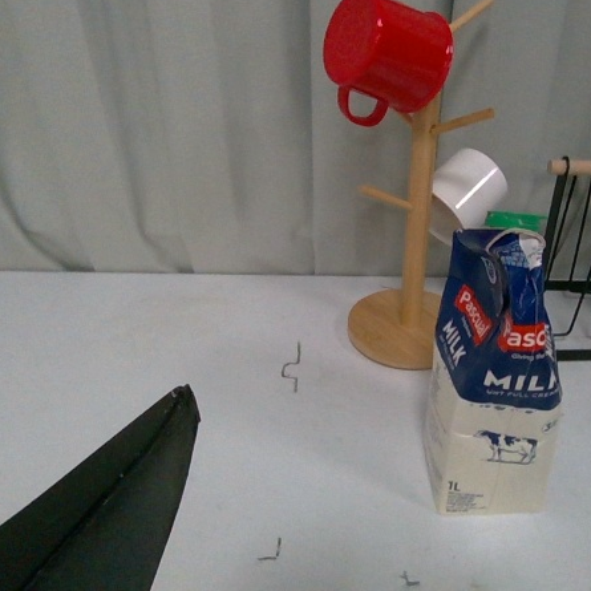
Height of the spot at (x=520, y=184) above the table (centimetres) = 13.2
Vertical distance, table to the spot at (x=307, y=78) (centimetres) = 23.5
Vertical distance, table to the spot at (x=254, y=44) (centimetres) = 26.4
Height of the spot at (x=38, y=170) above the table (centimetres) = 13.9
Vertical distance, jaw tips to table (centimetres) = 25.4
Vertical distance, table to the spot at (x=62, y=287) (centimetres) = 0.0
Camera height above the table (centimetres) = 32.4
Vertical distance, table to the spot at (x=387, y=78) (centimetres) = 25.9
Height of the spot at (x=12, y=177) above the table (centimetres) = 13.1
